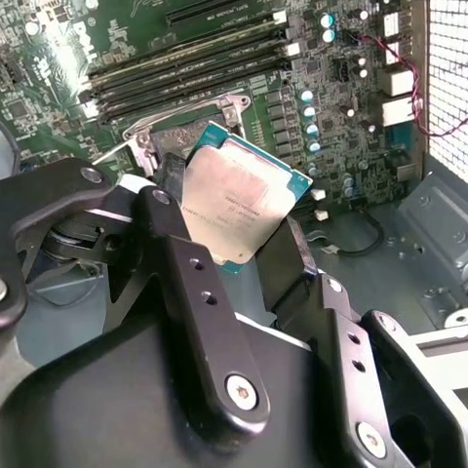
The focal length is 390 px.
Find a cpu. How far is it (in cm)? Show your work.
Position in the image: (240, 198)
Opposite edges: (184, 173), (277, 228)
Apparent size = sqrt((277 - 184)^2 + (228 - 173)^2) = 108 px
Real size ≈ 4.2 cm
Depth = focal length * real size / apparent size = 390 * 4.2 / 108 = 15.2 cm
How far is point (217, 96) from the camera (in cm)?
28.8
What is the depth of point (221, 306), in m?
0.08
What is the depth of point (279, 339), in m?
0.09
